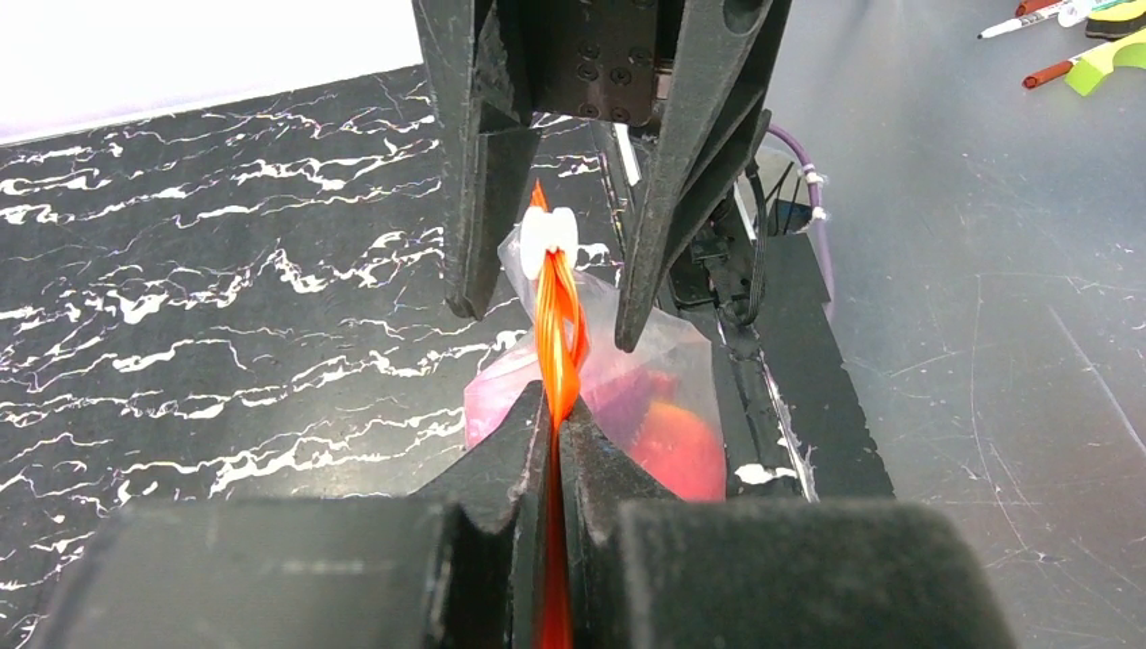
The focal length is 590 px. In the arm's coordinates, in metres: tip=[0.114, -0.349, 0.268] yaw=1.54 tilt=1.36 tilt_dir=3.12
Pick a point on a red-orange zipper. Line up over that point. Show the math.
Red-orange zipper: pixel (554, 326)
Going straight down, the gripper lands at: (554, 403)
Error right in the picture ≈ 0.003 m
Error up in the picture ≈ 0.005 m
Picture right, in the arm's axes = (cos(yaw), sin(yaw)) = (cos(1.54), sin(1.54)) = (0.031, 1.000)
Picture up, in the arm's axes = (-sin(yaw), cos(yaw)) = (-1.000, 0.031)
Move = error right · picture right + error up · picture up = 0.003 · (0.031, 1.000) + 0.005 · (-1.000, 0.031) = (-0.005, 0.003) m
New position = tip + move = (0.114, -0.349) + (-0.005, 0.003) = (0.109, -0.346) m
Length of the move = √((-0.005)² + 0.003²) = 0.006 m
Lined up already (within 0.02 m)? 0.006 < 0.02, so yes
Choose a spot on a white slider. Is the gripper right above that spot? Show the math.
White slider: pixel (547, 237)
Going straight down, the gripper lands at: (554, 403)
Error right in the picture ≈ 0.001 m
Error up in the picture ≈ 0.024 m
Picture right, in the arm's axes = (cos(yaw), sin(yaw)) = (cos(1.54), sin(1.54)) = (0.031, 1.000)
Picture up, in the arm's axes = (-sin(yaw), cos(yaw)) = (-1.000, 0.031)
Move = error right · picture right + error up · picture up = 0.001 · (0.031, 1.000) + 0.024 · (-1.000, 0.031) = (-0.024, 0.002) m
New position = tip + move = (0.114, -0.349) + (-0.024, 0.002) = (0.090, -0.347) m
Length of the move = √((-0.024)² + 0.002²) = 0.024 m
Lined up (within 0.02 m)? 0.024 ≥ 0.02, so no
